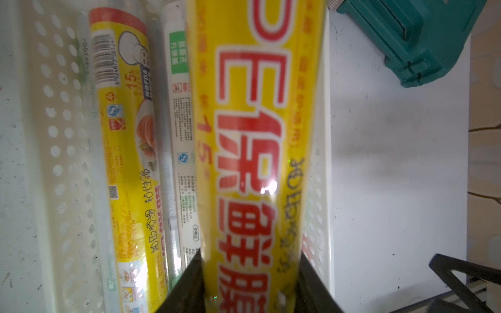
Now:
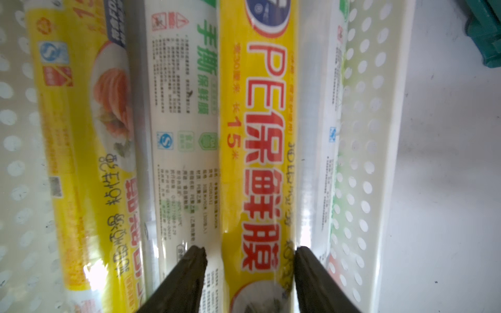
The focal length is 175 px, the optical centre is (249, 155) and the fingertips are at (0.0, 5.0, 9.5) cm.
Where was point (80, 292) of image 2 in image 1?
[128, 263]
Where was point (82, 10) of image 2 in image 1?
[130, 84]
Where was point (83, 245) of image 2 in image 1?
[130, 230]
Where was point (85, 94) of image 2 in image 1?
[132, 133]
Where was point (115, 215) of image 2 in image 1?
[149, 210]
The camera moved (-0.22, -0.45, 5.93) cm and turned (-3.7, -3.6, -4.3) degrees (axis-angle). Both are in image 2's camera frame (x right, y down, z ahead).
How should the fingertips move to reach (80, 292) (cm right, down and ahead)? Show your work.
Same point in image 1: (128, 263)
Lens distortion: small
Corrected for the turn = (128, 263) rotated by (3.7, 3.6, 4.3) degrees = (141, 236)
Parallax in x = 141 - 80 = 61 px
Pixels from centre = 141 - 249 = -108 px
Depth = (focal length * move right - pixels from centre * move ahead) / parallax = (175 * (-0.22) - (-108) * 5.93) / 61 = (-38.5 - (-640.44)) / 61 = 601.94 / 61 = 9.9 cm
Right of the camera ~ -9.6 cm
Down from the camera ~ 7.3 cm
Offset = (right, down, depth) - fingertips = (-9.6, 7.3, 9.9) - (0.0, 5.0, 9.5) = (-9.6, 2.3, 0.4) cm
Would the fingertips close on that exact spot? no
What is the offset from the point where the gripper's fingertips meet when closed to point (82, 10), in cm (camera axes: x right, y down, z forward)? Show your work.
Same point in image 1: (130, 84)
Lens distortion: small
Corrected for the turn = (130, 84) rotated by (3.7, 3.6, 4.3) degrees = (148, 65)
Parallax in x = 148 - 82 = 66 px
Pixels from centre = 148 - 249 = -101 px
Depth = (focal length * move right - pixels from centre * move ahead) / parallax = (175 * (-0.22) - (-101) * 5.93) / 66 = (-38.5 - (-598.93)) / 66 = 560.43 / 66 = 8.5 cm
Right of the camera ~ -8.2 cm
Down from the camera ~ -6.6 cm
Offset = (right, down, depth) - fingertips = (-8.2, -6.6, 8.5) - (0.0, 5.0, 9.5) = (-8.2, -11.6, -1.0) cm
Would the fingertips close on that exact spot? no
